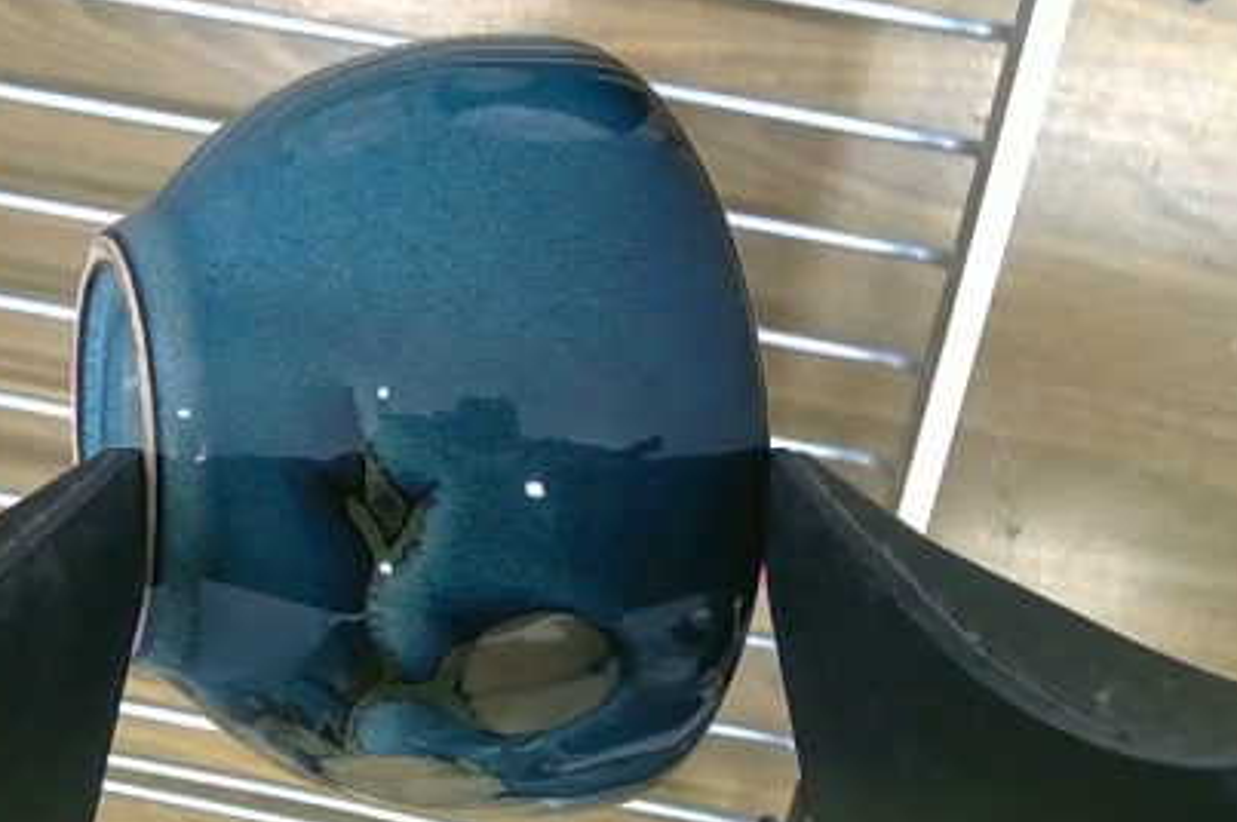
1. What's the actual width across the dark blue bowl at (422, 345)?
The dark blue bowl at (422, 345) is approximately 0.092 metres in width.
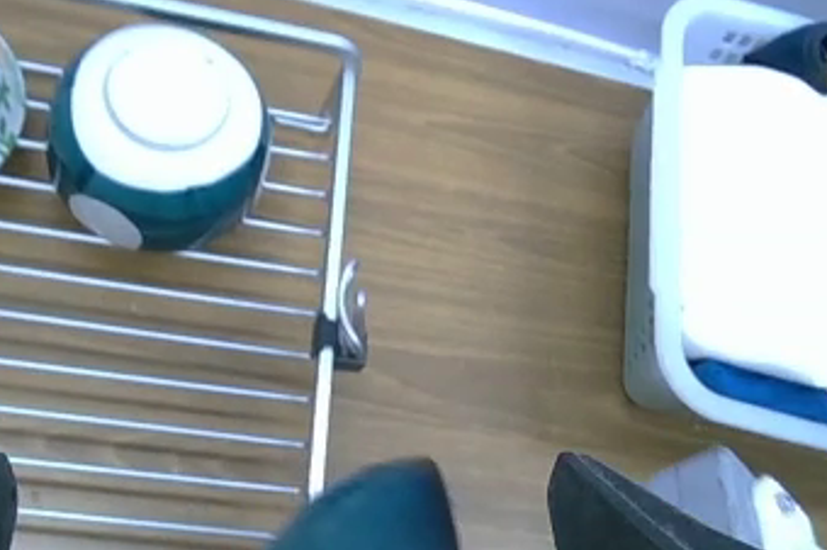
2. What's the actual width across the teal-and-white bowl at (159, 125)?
The teal-and-white bowl at (159, 125) is approximately 0.102 metres in width.
